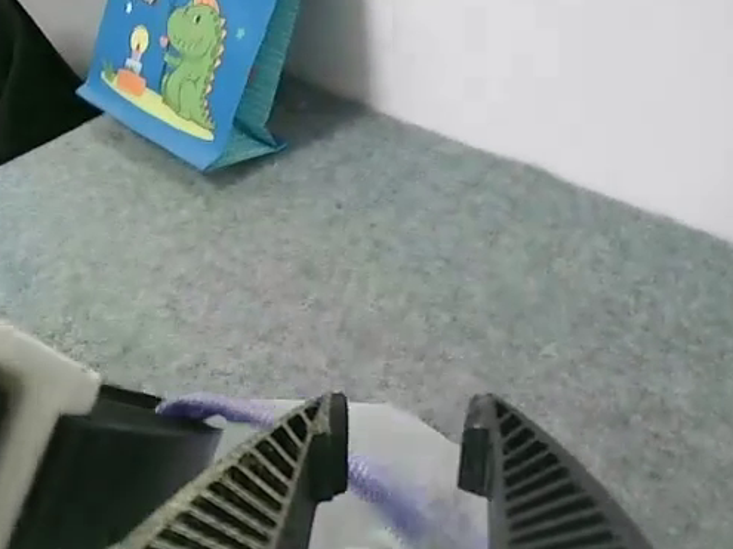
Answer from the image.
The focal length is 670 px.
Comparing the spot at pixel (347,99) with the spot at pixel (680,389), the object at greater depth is the spot at pixel (347,99).
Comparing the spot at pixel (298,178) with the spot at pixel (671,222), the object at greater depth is the spot at pixel (298,178).
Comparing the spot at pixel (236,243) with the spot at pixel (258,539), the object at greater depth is the spot at pixel (236,243).
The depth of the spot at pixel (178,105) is 521 mm.
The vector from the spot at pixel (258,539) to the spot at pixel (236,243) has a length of 396 mm.
